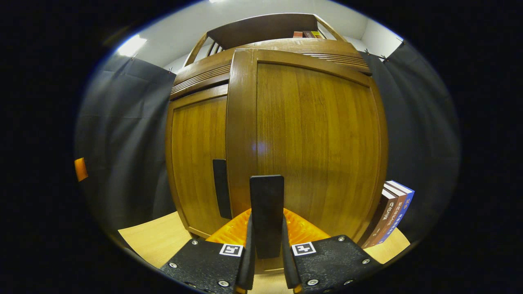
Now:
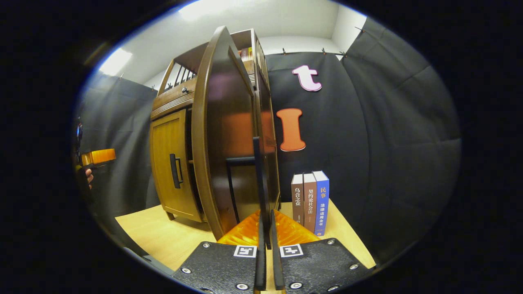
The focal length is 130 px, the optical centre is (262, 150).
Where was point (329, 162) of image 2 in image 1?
hidden
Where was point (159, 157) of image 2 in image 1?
[180, 151]
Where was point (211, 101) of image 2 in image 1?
moved
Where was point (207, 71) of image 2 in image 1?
moved
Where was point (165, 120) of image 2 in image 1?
[198, 98]
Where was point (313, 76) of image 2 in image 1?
hidden
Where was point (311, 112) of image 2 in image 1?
hidden
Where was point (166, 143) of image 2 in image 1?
[199, 133]
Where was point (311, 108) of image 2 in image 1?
hidden
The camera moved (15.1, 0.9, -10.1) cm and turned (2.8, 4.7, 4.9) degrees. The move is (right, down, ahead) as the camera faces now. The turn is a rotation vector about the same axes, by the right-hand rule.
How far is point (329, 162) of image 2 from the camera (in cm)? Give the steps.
Same point in image 1: hidden, so can't triangulate
Estimated depth ≈ 66.0 cm
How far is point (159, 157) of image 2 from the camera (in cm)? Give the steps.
Same point in image 1: (180, 151)
Lens distortion: too large to triangulate
Estimated depth ≈ 33.1 cm
